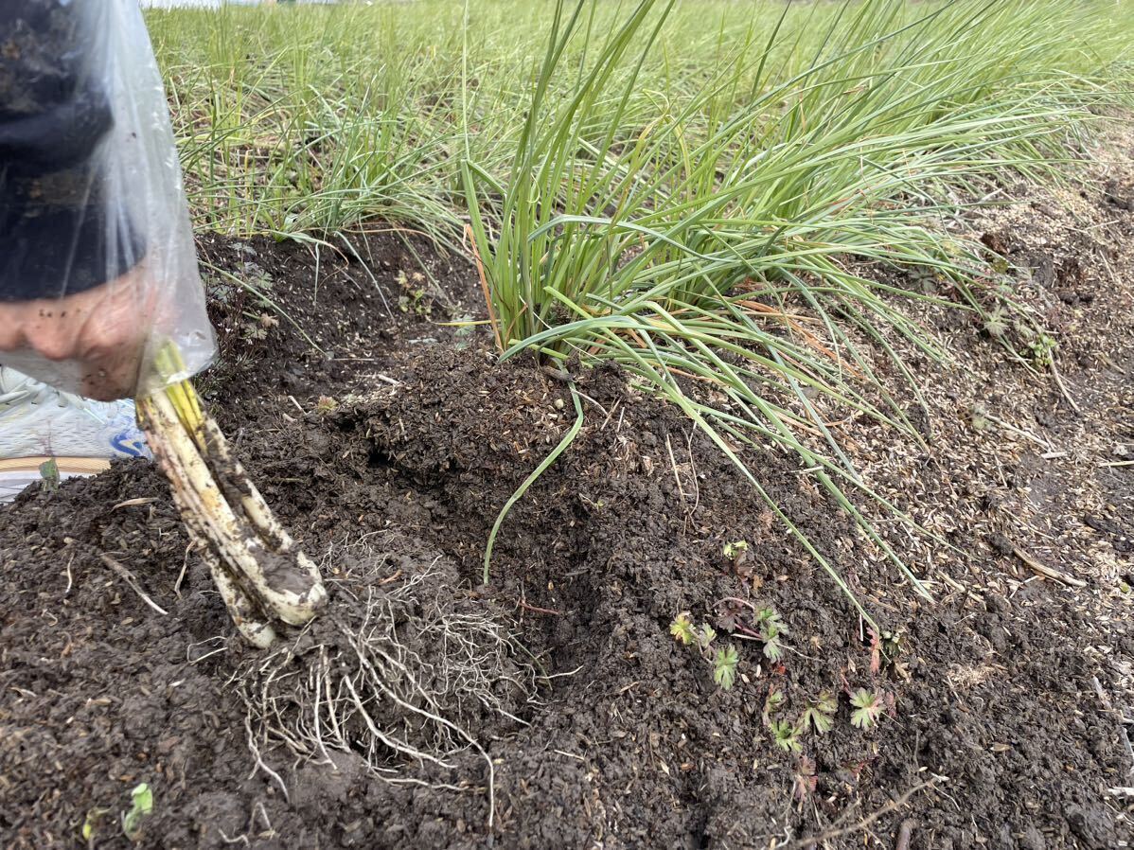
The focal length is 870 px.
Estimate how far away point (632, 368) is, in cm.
66.9
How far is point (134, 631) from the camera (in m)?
0.517
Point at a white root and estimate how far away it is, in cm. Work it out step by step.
Position in the image: (391, 679)
Edges: (230, 681), (534, 679)
Span in pixels = sqrt((534 - 230)^2 + (681 - 679)^2) = 304 px
Actual span ≈ 17.6 cm
Distance = focal length * actual span / span in pixels = 870 * 17.6 / 304 = 50.4 cm
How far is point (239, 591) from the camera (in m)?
0.473
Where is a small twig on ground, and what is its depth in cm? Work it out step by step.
Position in the image: (1047, 569)
Edges: (1012, 550), (1086, 586)
Span in pixels = sqrt((1086 - 1012)^2 + (586 - 550)^2) = 82 px
Actual span ≈ 6.3 cm
Distance = focal length * actual span / span in pixels = 870 * 6.3 / 82 = 66.8 cm
